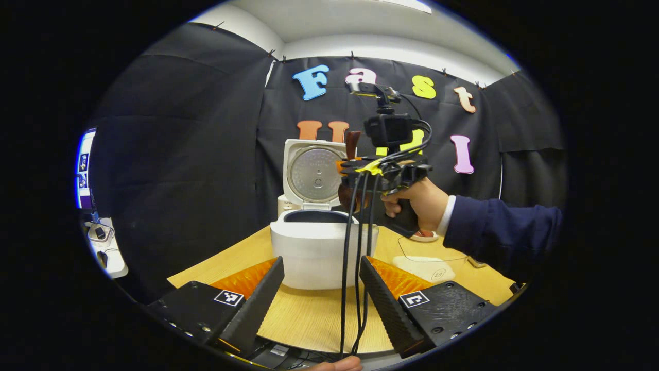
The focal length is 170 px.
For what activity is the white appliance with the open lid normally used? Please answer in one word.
Cooking
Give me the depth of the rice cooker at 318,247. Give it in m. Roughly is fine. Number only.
0.27
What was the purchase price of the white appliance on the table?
The price of the appliance cannot be determined from the photo.
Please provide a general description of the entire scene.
A white rice cooker with its lid raised stands on a pale wooden table, while a person in a dark blue sleeve reaches in from the right with a device fitted with cables. Black curtains hang behind the table and are decorated with large colourful letters. The orange and black jaws of a gripper are visible in the foreground.
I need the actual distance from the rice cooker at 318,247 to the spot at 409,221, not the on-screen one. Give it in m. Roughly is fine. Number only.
0.16
